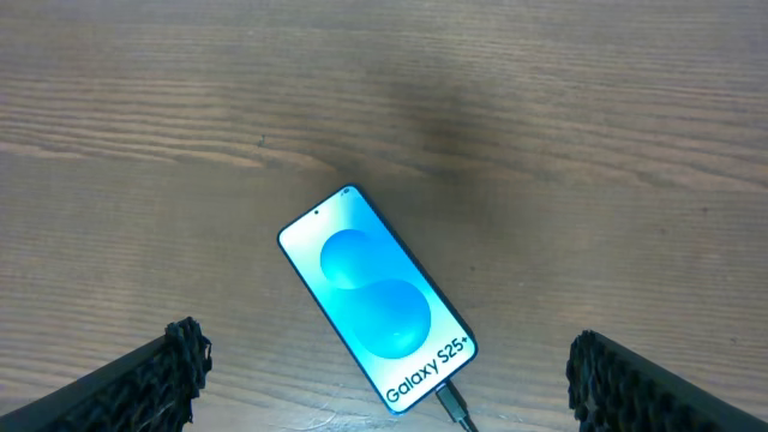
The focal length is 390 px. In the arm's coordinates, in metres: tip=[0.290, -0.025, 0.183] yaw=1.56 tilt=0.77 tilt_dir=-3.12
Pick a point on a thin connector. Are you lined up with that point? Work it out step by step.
Thin connector: at (447, 391)
Going straight down, the gripper lands at: (393, 348)
Error right in the picture ≈ 0.036 m
Error up in the picture ≈ -0.029 m
Picture right, in the arm's axes = (cos(yaw), sin(yaw)) = (cos(1.56), sin(1.56)) = (0.011, 1.000)
Picture up, in the arm's axes = (-sin(yaw), cos(yaw)) = (-1.000, 0.011)
Move = error right × picture right + error up × picture up = 0.036 × (0.011, 1.000) + (-0.029) × (-1.000, 0.011) = (0.029, 0.036) m
Target = tip + move = (0.290, -0.025) + (0.029, 0.036) = (0.319, 0.011) m
Length of the move = √(0.029² + 0.036²) = 0.046 m
Lined up (within 0.02 m)? 0.046 ≥ 0.02, so no
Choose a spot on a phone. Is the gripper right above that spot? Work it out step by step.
Phone: at (403, 331)
Going straight down, the gripper lands at: (393, 348)
Error right in the picture ≈ 0.007 m
Error up in the picture ≈ 0.010 m
Picture right, in the arm's axes = (cos(yaw), sin(yaw)) = (cos(1.56), sin(1.56)) = (0.011, 1.000)
Picture up, in the arm's axes = (-sin(yaw), cos(yaw)) = (-1.000, 0.011)
Move = error right × picture right + error up × picture up = 0.007 × (0.011, 1.000) + 0.010 × (-1.000, 0.011) = (-0.010, 0.007) m
Target = tip + move = (0.290, -0.025) + (-0.010, 0.007) = (0.280, -0.018) m
Length of the move = √((-0.010)² + 0.007²) = 0.012 m
Lined up (within 0.02 m)? 0.012 < 0.02, so yes
